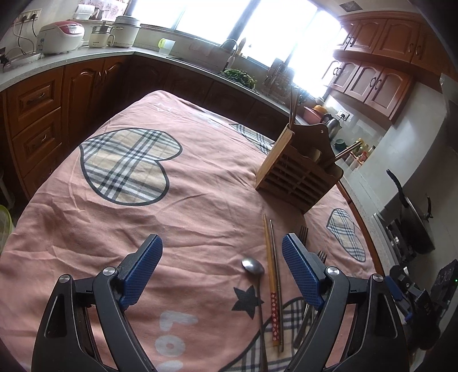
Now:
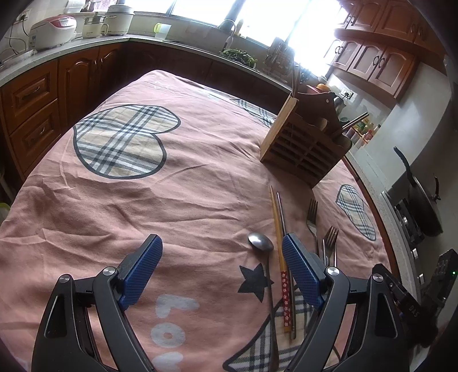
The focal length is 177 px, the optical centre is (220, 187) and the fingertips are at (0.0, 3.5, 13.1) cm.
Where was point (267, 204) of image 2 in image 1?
[260, 232]
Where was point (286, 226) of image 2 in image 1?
[277, 251]
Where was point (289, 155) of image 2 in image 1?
[283, 184]
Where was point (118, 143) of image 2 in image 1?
[124, 169]
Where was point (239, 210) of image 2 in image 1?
[234, 237]
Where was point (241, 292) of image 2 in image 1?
[235, 310]
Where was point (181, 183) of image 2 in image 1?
[182, 211]
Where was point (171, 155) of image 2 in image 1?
[174, 184]
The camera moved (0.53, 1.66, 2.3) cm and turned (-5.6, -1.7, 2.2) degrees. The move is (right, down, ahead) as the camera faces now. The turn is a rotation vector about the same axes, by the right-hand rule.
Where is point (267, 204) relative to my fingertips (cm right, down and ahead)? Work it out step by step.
In image 1: (260, 232)
Lens distortion: small
Without the rotation = (260, 232) rotated by (5.6, 1.7, -2.2) degrees = (266, 213)
Shift in y = 213 - 204 = 9 px, too small to triangulate
Depth by eye ≈ 25.8 cm
Right of the camera ≈ 7.0 cm
Down from the camera ≈ 2.5 cm
Offset = (right, down, depth) - fingertips = (7.0, 2.5, 25.8) - (0.0, 3.5, 13.1) = (7.0, -1.0, 12.7) cm
Between the fingers? no
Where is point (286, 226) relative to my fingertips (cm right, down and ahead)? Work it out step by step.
In image 1: (277, 251)
Lens distortion: small
Without the rotation = (277, 251) rotated by (5.6, 1.7, -2.2) degrees = (283, 230)
Shift in y = 230 - 226 = 4 px, too small to triangulate
Depth by eye ≈ 24.6 cm
Right of the camera ≈ 9.9 cm
Down from the camera ≈ 5.7 cm
Offset = (right, down, depth) - fingertips = (9.9, 5.7, 24.6) - (0.0, 3.5, 13.1) = (9.9, 2.2, 11.5) cm
Between the fingers? no
